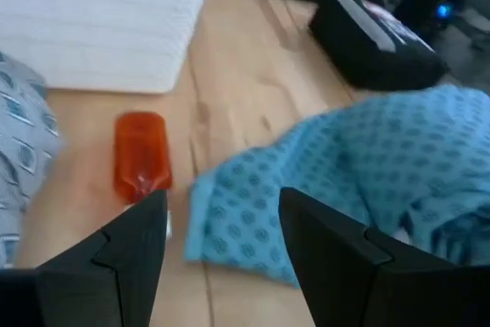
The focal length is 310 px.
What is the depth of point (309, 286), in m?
0.085
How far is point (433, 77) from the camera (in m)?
0.418
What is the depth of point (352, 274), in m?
0.065
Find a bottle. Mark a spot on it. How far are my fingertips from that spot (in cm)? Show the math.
Where the fingertips would meet: at (231, 207), depth ≈ 10.9 cm
Bottle: at (143, 154), depth ≈ 22.9 cm
Ahead = object depth − fingertip depth = 22.9 − 10.9 = 12.0 cm
Right of the fingertips ≈ -5.3 cm
Down from the fingertips ≈ -1.8 cm
Total distance = √(ahead² + right² + down²) = √(12.0² + (-5.3)² + (-1.8)²) = 13.2 cm
